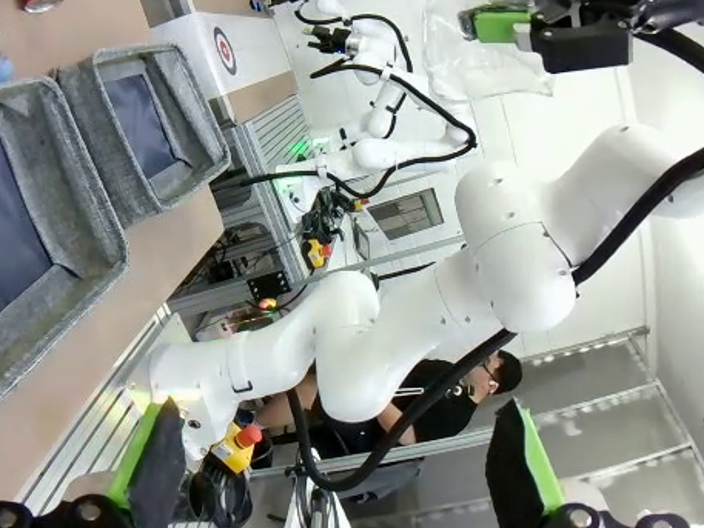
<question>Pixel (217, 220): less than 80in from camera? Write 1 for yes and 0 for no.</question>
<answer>1</answer>
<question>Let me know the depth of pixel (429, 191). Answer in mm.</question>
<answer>3126mm</answer>
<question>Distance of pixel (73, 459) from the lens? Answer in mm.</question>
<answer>663mm</answer>
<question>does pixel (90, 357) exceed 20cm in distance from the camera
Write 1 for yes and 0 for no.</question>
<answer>1</answer>
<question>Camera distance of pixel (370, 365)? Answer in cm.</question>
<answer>79.1cm</answer>
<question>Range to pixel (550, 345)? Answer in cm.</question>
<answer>380.5cm</answer>
